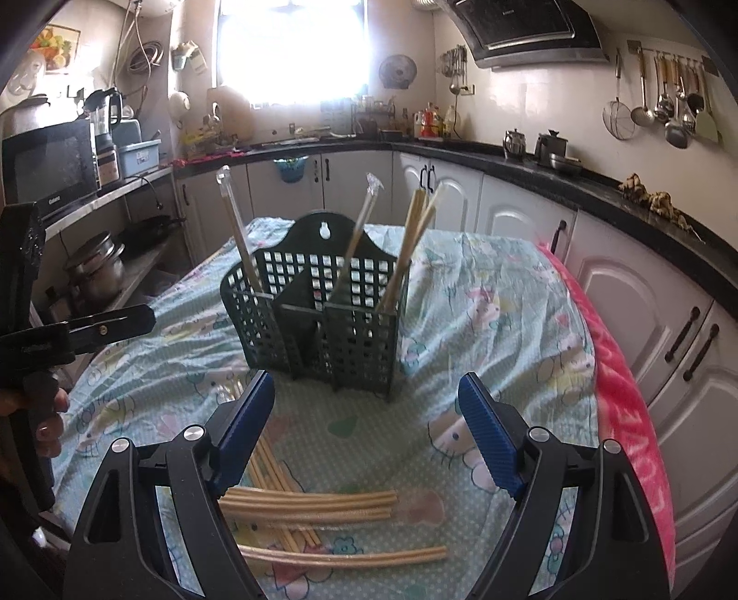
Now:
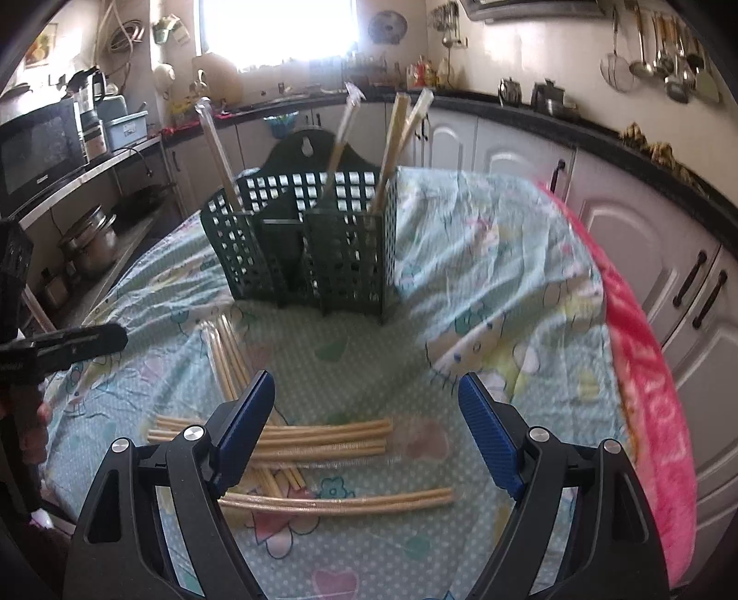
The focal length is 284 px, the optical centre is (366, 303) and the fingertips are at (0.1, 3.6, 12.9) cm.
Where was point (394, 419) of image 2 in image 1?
[398, 490]
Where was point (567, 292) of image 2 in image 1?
[560, 366]
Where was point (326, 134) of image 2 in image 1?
[345, 219]
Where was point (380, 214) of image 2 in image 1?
[394, 313]
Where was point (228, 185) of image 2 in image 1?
[246, 257]
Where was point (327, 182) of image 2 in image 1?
[343, 267]
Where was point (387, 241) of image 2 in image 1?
[398, 330]
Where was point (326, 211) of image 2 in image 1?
[343, 306]
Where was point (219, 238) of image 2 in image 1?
[237, 312]
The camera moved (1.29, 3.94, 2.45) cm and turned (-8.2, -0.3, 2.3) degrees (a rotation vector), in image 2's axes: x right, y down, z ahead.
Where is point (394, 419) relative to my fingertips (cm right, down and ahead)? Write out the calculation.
Same point in image 1: (398, 490)
Lens distortion: too large to triangulate
Estimated depth ≈ 18.9 cm
Right of the camera ≈ 2.0 cm
Down from the camera ≈ 8.2 cm
Offset = (right, down, depth) − fingertips = (2.0, 8.2, 18.9) − (0.1, 3.6, 12.9) = (1.9, 4.6, 6.0) cm
Between the fingers? no
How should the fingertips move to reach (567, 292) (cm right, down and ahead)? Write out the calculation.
Same point in image 1: (560, 366)
Lens distortion: too large to triangulate
Estimated depth ≈ 26.4 cm
Right of the camera ≈ 22.8 cm
Down from the camera ≈ -1.2 cm
Offset = (right, down, depth) − fingertips = (22.8, -1.2, 26.4) − (0.1, 3.6, 12.9) = (22.7, -4.8, 13.5) cm
Between the fingers? no
